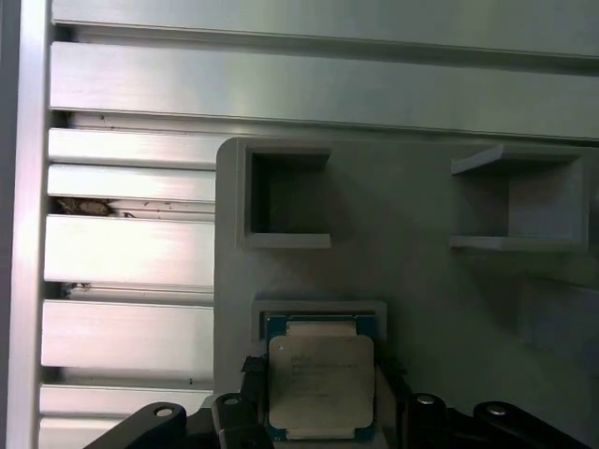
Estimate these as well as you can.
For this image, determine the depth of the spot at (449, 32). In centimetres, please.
17.3 cm, roughly.
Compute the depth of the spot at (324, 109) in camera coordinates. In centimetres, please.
Approximately 17.2 cm.
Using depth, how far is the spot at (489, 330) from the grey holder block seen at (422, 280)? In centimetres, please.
Estimated: 4.0 cm.
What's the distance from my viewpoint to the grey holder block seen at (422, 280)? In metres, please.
That's 0.168 m.
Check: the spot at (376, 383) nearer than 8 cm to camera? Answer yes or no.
no
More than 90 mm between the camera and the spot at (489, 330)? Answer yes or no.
yes
